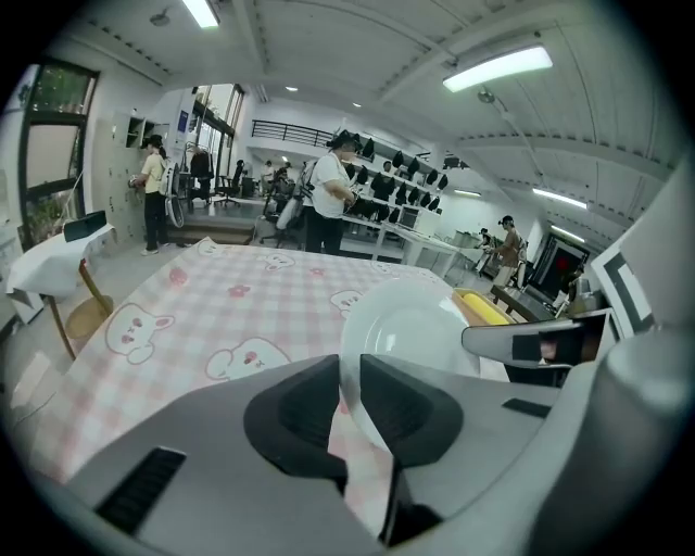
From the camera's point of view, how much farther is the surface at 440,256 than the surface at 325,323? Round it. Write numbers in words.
One hundred fifty-seven centimetres

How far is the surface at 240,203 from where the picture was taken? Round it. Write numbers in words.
Three hundred fifty-three centimetres

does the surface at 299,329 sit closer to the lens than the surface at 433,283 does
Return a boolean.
True

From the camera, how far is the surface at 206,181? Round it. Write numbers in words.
Two hundred ninety-six centimetres

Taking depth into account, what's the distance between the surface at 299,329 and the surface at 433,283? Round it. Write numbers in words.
Forty-two centimetres

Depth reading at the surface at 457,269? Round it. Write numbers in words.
Three hundred twenty-eight centimetres

